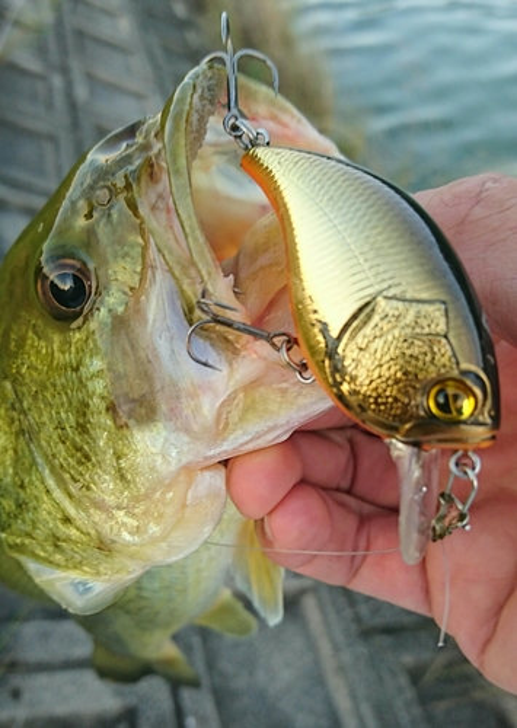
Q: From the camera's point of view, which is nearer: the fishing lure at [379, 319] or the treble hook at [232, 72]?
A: the fishing lure
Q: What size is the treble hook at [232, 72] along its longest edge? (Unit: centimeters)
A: 2.6 cm
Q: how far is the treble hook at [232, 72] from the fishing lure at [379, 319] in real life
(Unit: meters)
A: 0.061 m
